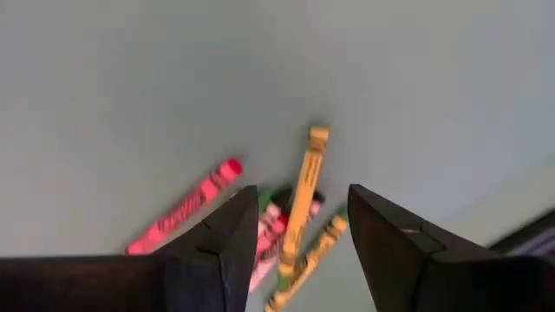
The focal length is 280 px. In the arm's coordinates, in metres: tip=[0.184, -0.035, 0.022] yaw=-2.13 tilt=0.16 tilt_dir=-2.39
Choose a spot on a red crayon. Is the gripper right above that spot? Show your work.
Red crayon: at (228, 172)
Where the gripper would land: (288, 168)
Error right in the image ≈ -0.029 m
Error up in the image ≈ 0.003 m
Image right, in the arm's axes = (cos(yaw), sin(yaw)) = (cos(-2.13), sin(-2.13)) = (-0.531, -0.848)
Image up, in the arm's axes = (-sin(yaw), cos(yaw)) = (0.848, -0.531)
Move = error right · image right + error up · image up = -0.029 · (-0.531, -0.848) + 0.003 · (0.848, -0.531) = (0.018, 0.023) m
Target = tip + move = (0.184, -0.035) + (0.018, 0.023) = (0.202, -0.012) m
Length of the move = √(0.018² + 0.023²) = 0.029 m
Lined up (within 0.02 m)? 0.029 ≥ 0.02, so no
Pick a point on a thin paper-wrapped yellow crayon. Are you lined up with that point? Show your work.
Thin paper-wrapped yellow crayon: at (330, 234)
Where the gripper would land: (288, 168)
Error right in the image ≈ 0.022 m
Error up in the image ≈ -0.038 m
Image right, in the arm's axes = (cos(yaw), sin(yaw)) = (cos(-2.13), sin(-2.13)) = (-0.531, -0.848)
Image up, in the arm's axes = (-sin(yaw), cos(yaw)) = (0.848, -0.531)
Move = error right · image right + error up · image up = 0.022 · (-0.531, -0.848) + (-0.038) · (0.848, -0.531) = (-0.044, 0.002) m
Target = tip + move = (0.184, -0.035) + (-0.044, 0.002) = (0.140, -0.033) m
Length of the move = √((-0.044)² + 0.002²) = 0.044 m
Lined up (within 0.02 m)? 0.044 ≥ 0.02, so no
